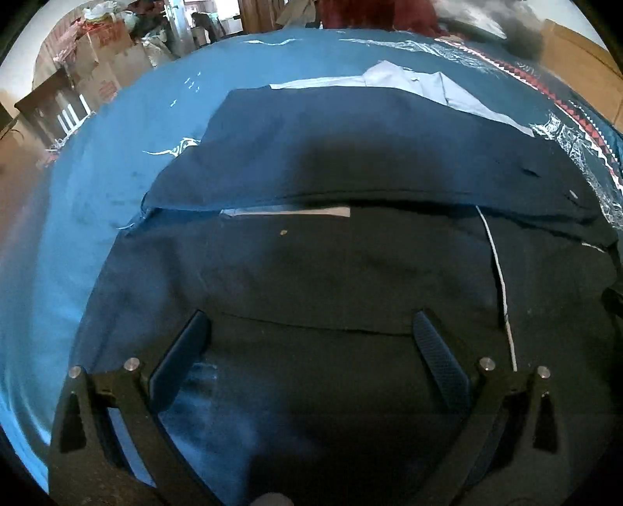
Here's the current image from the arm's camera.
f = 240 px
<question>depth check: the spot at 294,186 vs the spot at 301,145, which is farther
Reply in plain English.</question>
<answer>Looks like the spot at 301,145.</answer>
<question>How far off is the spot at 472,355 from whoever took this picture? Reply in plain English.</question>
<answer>That's 6 centimetres.</answer>
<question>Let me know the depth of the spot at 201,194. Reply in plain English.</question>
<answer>I'd estimate 14 centimetres.</answer>
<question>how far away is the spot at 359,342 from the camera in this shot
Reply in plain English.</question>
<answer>Depth: 10 centimetres.</answer>
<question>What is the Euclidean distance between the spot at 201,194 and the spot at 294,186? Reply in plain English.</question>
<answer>About 6 centimetres, straight-line.</answer>
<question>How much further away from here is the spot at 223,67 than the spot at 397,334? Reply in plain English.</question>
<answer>Close to 23 centimetres.</answer>
